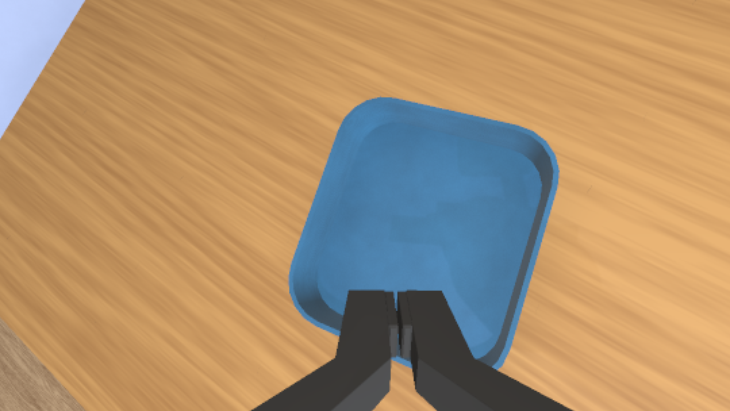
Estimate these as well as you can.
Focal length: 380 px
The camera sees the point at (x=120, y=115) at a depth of 16 inches.
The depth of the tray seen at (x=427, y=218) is 12 inches.
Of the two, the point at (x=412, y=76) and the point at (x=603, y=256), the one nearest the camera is the point at (x=603, y=256).
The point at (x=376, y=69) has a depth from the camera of 13 inches.
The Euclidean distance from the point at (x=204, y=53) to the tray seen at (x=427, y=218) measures 11 inches.
